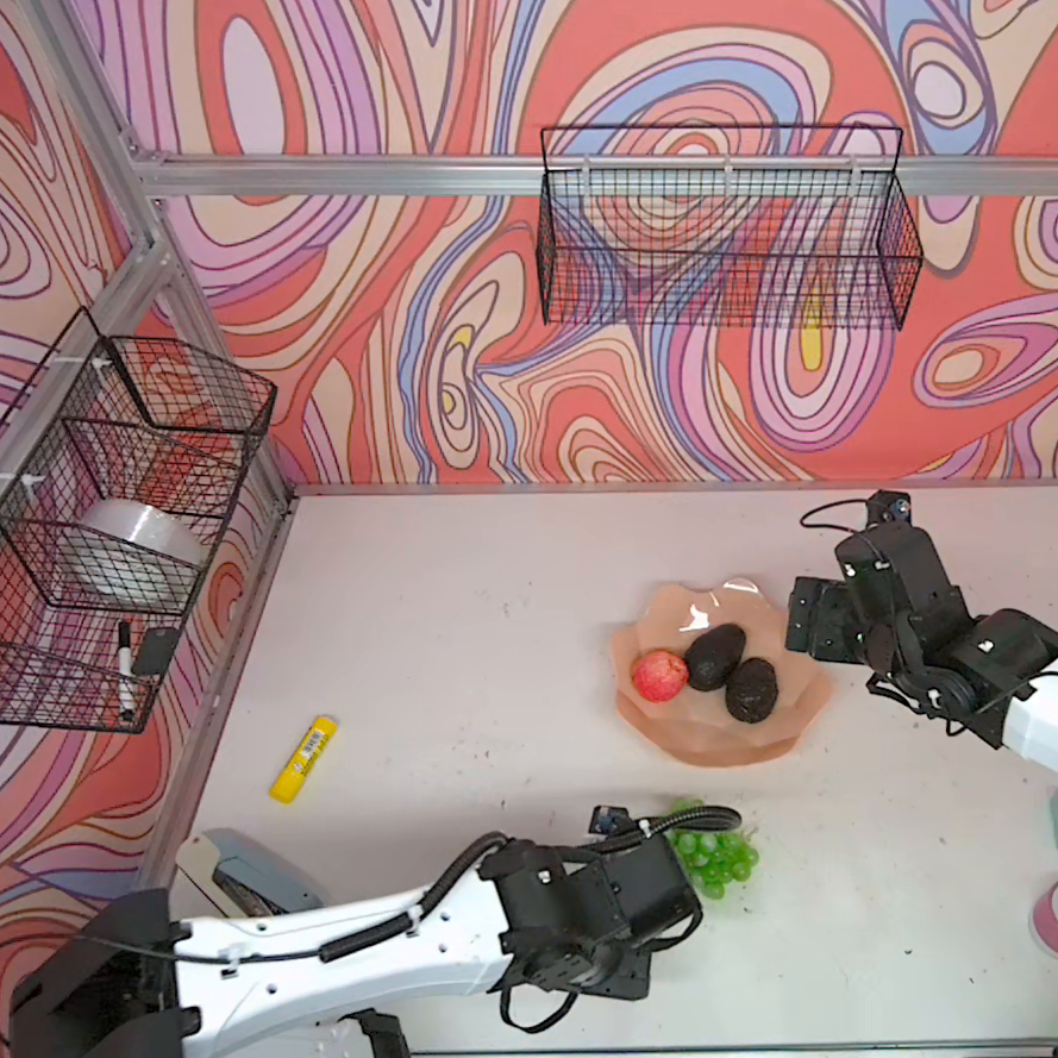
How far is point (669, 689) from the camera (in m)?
0.966
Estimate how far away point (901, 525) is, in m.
0.640
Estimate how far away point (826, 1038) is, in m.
0.802
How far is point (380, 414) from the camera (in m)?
1.179
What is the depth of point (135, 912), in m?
0.441
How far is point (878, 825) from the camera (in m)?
0.926
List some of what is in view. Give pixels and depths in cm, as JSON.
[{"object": "silver tape roll in basket", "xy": [156, 542], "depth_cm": 75.5}]
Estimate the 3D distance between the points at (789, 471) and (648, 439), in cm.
21.6
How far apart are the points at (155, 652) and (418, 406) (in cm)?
52.1
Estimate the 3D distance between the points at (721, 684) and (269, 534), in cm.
69.6
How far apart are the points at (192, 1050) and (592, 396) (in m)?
0.884
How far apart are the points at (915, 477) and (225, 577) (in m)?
0.964
